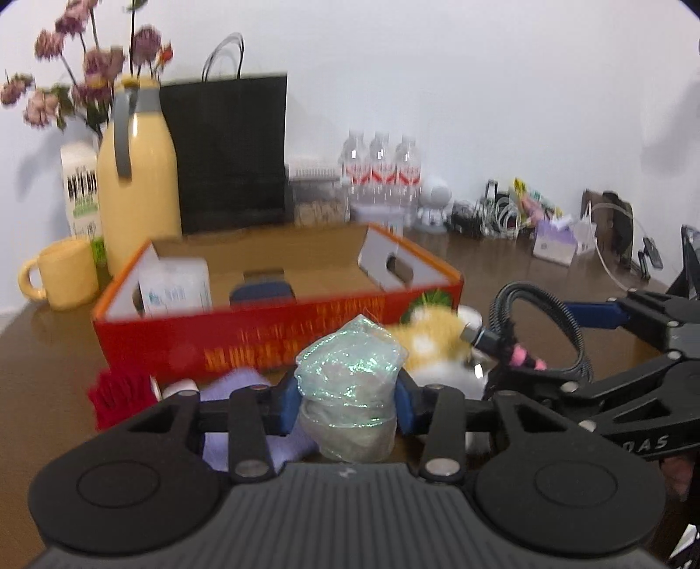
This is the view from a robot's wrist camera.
(1) What's the additional depth of the spot at [528, 128] compared with the white carton @ [174, 285] in centimetres?
Solution: 53.6
(2) depth from camera for the red cloth @ [117, 394]
[centimetres]
Solution: 16.4
(3) I need to know which of the open red cardboard box @ [280, 345] and the crumpled shimmery plastic bag @ [350, 367] is farther from the camera.
Solution: open red cardboard box
(4) How far apart, point to point, are the white carton @ [174, 285] and the spot at [328, 328] in centimetres?
Solution: 13.4
